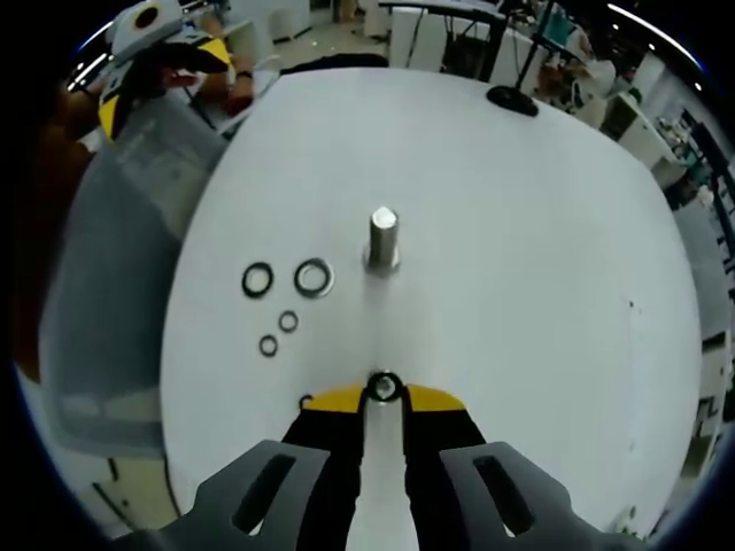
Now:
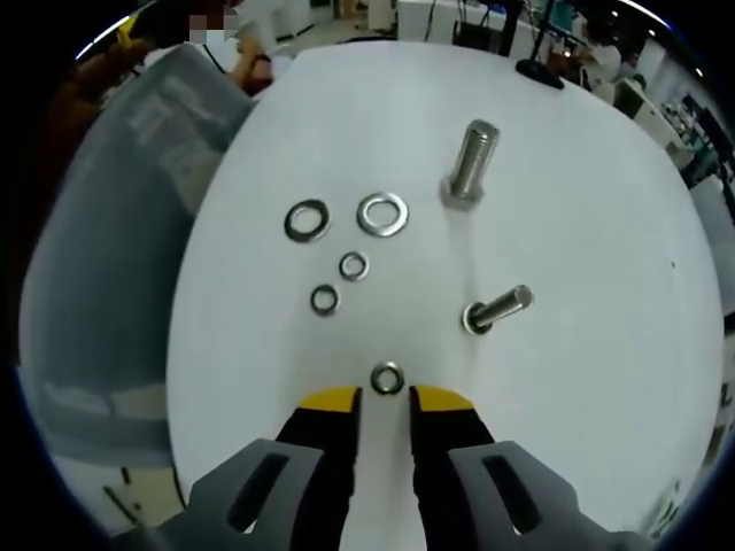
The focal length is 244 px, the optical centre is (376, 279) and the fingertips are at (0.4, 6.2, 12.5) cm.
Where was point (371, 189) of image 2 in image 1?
[309, 254]
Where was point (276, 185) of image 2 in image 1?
[244, 238]
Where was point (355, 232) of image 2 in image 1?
[293, 293]
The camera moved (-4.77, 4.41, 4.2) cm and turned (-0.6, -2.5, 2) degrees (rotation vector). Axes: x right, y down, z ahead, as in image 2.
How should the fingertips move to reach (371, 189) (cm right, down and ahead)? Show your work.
In image 1: (309, 254)
Lens distortion: small
Corrected for the turn = (309, 254) rotated by (0.6, 2.5, -2) degrees = (319, 254)
Parallax in y = 254 − 189 = 65 px
Pixels from centre = 254 − 279 = -25 px
Depth = (focal length × move down − pixels from centre × move ahead) / parallax = (244 × 4.41 − (-25) × 4.2) / 65 = (1076.04 − (-105)) / 65 = 1181.04 / 65 = 18.2 cm
Right of the camera ≈ -0.4 cm
Down from the camera ≈ -7.0 cm
From the fingertips = (right, down, depth) − fingertips = (-0.4, -7.0, 18.2) − (0.4, 6.2, 12.5) = (-0.8, -13.2, 5.7) cm
Would the fingertips close on that exact spot? no
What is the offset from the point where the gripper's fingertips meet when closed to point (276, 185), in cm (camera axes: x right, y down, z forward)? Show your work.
In image 1: (244, 238)
Lens distortion: too large to triangulate
Depth by eye ≈ 18.1 cm
Right of the camera ≈ -8.4 cm
Down from the camera ≈ -7.9 cm
From the fingertips = (right, down, depth) − fingertips = (-8.4, -7.9, 18.1) − (0.4, 6.2, 12.5) = (-8.8, -14.1, 5.6) cm
Would the fingertips close on that exact spot? no
